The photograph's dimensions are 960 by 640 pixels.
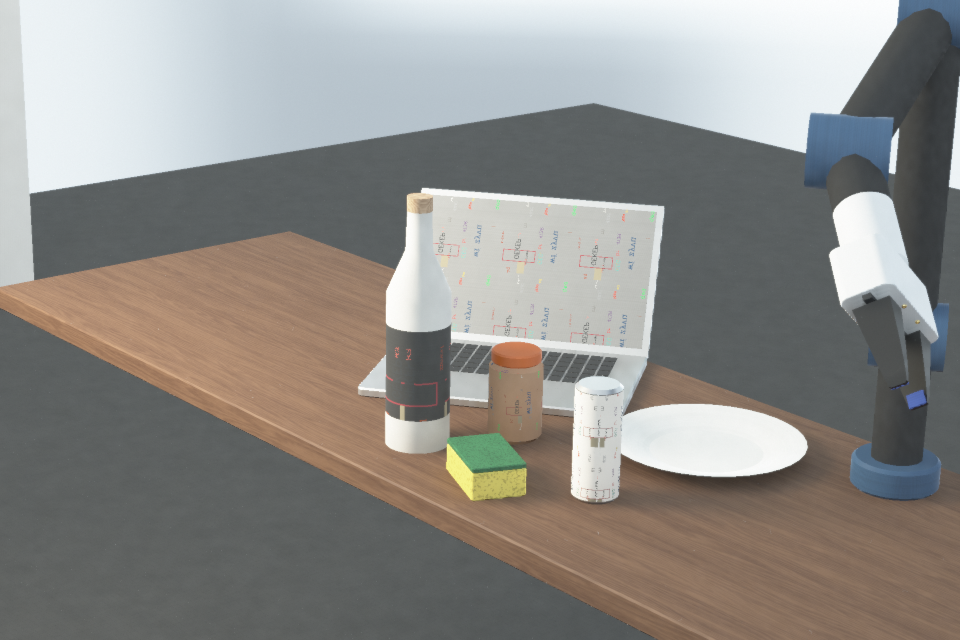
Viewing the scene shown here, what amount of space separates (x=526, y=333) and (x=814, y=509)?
604mm

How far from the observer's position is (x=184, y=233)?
254.57 inches

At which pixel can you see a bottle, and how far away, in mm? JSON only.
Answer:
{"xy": [418, 341], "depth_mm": 2221}

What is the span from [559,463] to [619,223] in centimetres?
48.7

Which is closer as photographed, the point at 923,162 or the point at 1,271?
the point at 923,162

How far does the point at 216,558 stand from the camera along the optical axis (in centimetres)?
404.5

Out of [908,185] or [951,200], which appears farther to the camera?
[951,200]

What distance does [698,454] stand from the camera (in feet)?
7.442

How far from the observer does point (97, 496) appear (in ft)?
14.251

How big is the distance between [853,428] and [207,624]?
185.5 cm

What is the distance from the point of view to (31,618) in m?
3.767

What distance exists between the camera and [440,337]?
7.318 ft

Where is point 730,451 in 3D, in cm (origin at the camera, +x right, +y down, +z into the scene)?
(29.5, 15.5, 228.0)

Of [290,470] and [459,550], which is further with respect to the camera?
[290,470]

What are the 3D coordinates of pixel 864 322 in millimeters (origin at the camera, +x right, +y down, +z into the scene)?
(357, 2, 1795)

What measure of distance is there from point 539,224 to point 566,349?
0.178 meters

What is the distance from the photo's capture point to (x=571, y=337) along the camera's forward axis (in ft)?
8.537

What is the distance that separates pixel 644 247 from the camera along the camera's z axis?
260.5cm

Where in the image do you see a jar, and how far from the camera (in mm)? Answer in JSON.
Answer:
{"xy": [515, 392], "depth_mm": 2271}
